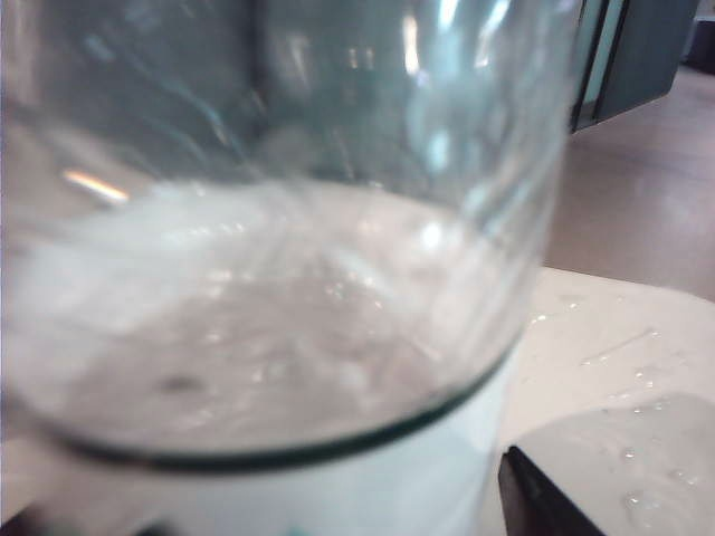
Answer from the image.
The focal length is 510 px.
Of the spot at pixel [616, 334] and the spot at pixel [658, 443], the one nearer the lens is the spot at pixel [658, 443].
The range from the camera to the spot at pixel [692, 377] is 26.5 cm.
Out of the spot at pixel [647, 328] and the spot at pixel [656, 475], closest to the camera is the spot at pixel [656, 475].
The distance separating the spot at pixel [616, 334] and the spot at pixel [692, 377] is roughly 4.4 cm.
Judging by eye, the spot at pixel [612, 418] is 23.4 cm from the camera.
The spot at pixel [678, 382] is at a depth of 26.1 cm.
A string stretched from the spot at pixel [656, 475] to the spot at pixel [612, 418] would measure 3.2 cm.
As the crow flies, the spot at pixel [678, 382] to the spot at pixel [647, 328] is 5.0 cm.
